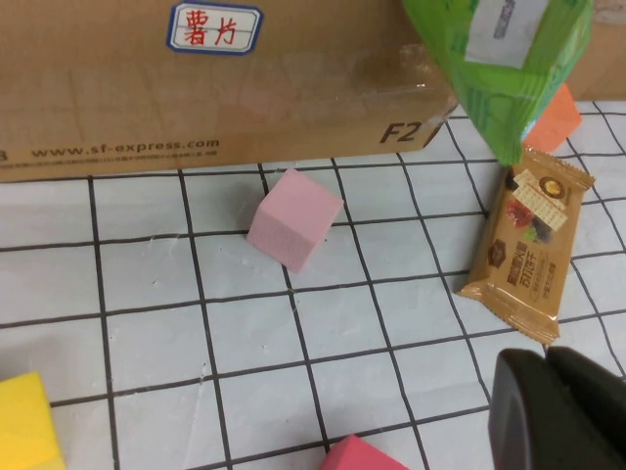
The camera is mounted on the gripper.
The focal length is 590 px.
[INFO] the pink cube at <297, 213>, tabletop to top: 4 cm.
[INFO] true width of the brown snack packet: 5 cm.
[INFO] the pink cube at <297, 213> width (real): 4 cm.
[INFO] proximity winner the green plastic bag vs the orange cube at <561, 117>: The green plastic bag.
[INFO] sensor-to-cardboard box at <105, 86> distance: 27 cm.
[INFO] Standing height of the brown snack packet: 2 cm.
